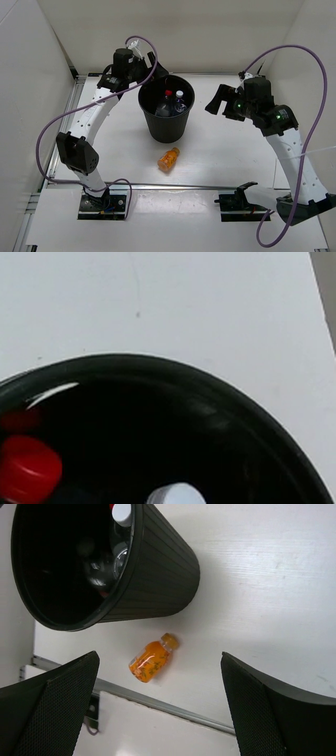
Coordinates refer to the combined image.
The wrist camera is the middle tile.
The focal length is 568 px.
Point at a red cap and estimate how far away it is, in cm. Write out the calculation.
Position in the image: (23, 470)
Endpoints: (6, 503), (43, 442)
Size in the image = √((43 − 6)² + (503 − 442)²) = 71 px
True size ≈ 3.2 cm
Depth = focal length × true size ÷ size in the image = 568 × 3.2 ÷ 71 = 25.6 cm
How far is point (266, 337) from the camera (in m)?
0.692
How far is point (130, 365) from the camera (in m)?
0.210
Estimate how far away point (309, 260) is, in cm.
78.0
